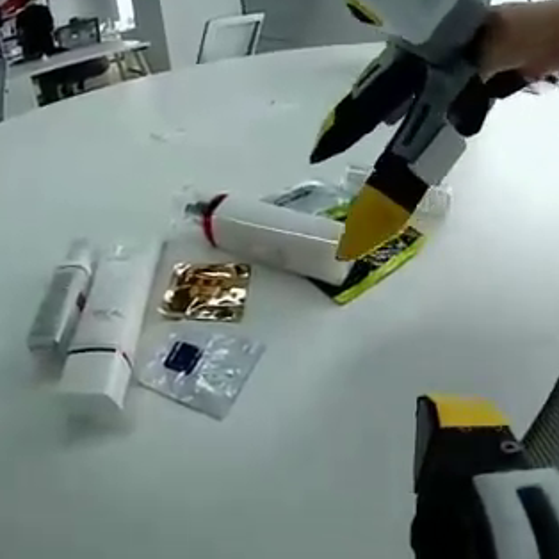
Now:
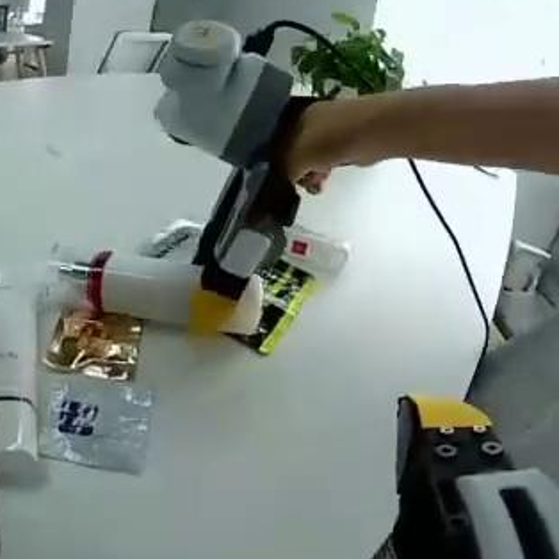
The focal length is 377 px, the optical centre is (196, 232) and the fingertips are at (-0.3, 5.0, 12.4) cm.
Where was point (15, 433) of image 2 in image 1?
[106, 381]
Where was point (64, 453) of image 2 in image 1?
[162, 394]
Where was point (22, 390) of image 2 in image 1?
[121, 343]
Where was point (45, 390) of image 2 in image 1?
[153, 337]
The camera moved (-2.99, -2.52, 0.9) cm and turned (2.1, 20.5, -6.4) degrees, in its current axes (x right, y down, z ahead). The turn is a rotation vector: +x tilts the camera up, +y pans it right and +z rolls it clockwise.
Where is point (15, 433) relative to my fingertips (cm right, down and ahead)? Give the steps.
In image 1: (106, 381)
Lens distortion: too large to triangulate
Estimated depth ≈ 16.0 cm
Right of the camera ≈ -9.5 cm
Down from the camera ≈ 10.5 cm
Offset = (right, down, depth) − fingertips = (-9.5, 10.5, 16.0) − (-0.3, 5.0, 12.4) = (-9.2, 5.5, 3.6) cm
Would the fingertips close on that exact spot? no
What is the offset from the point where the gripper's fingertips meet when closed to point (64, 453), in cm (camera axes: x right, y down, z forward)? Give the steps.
In image 1: (162, 394)
Lens distortion: too large to triangulate
Estimated depth ≈ 18.1 cm
Right of the camera ≈ -7.6 cm
Down from the camera ≈ 12.7 cm
Offset = (right, down, depth) − fingertips = (-7.6, 12.7, 18.1) − (-0.3, 5.0, 12.4) = (-7.3, 7.7, 5.7) cm
Would the fingertips close on that exact spot? no
